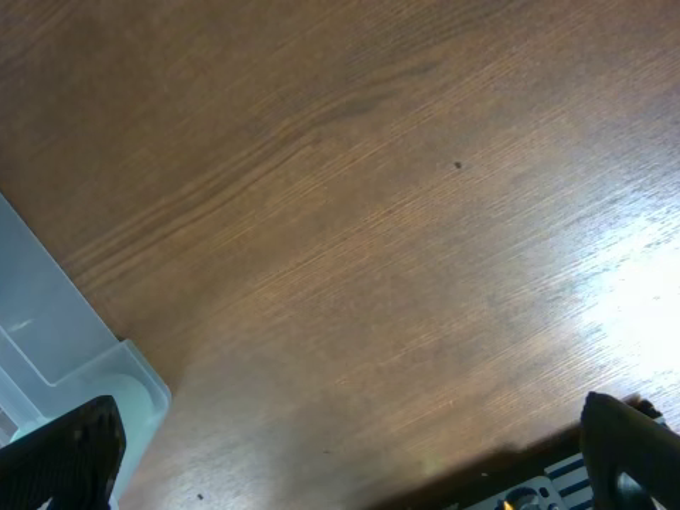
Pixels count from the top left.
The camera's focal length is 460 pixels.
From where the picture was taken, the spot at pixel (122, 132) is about 355 millimetres away.
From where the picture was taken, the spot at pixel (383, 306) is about 374 millimetres away.
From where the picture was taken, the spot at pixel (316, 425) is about 404 millimetres away.
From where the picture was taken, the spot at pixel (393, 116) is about 338 millimetres away.
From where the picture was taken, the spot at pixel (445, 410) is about 392 millimetres away.
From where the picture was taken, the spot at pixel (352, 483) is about 416 millimetres away.
